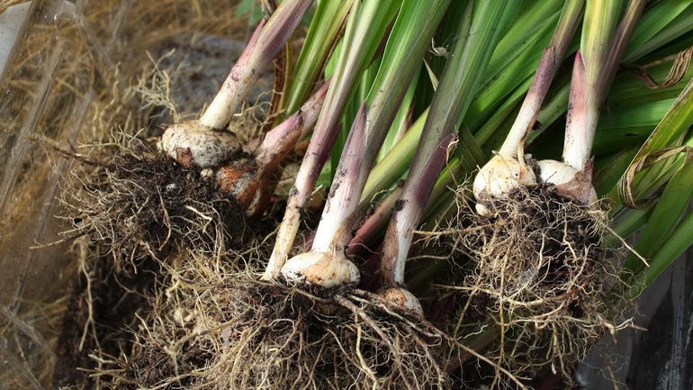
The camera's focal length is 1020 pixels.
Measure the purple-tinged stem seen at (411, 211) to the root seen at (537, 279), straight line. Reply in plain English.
Going straight from the purple-tinged stem seen at (411, 211) to the root seen at (537, 279) covers 6.5cm.
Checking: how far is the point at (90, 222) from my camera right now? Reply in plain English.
By my estimate, the point at (90, 222) is 49.9cm from the camera.
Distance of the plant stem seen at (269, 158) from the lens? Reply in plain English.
From the viewpoint of this photo, the plant stem seen at (269, 158) is 50.3cm away.
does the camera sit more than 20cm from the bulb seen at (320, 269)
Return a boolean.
True
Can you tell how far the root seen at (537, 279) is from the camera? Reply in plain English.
By my estimate, the root seen at (537, 279) is 44.4cm from the camera.
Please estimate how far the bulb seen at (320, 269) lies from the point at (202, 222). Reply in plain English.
The Euclidean distance from the bulb seen at (320, 269) to the point at (202, 222) measures 7.6cm.
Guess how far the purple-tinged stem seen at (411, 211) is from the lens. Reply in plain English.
The distance from the camera to the purple-tinged stem seen at (411, 211) is 46.8cm.
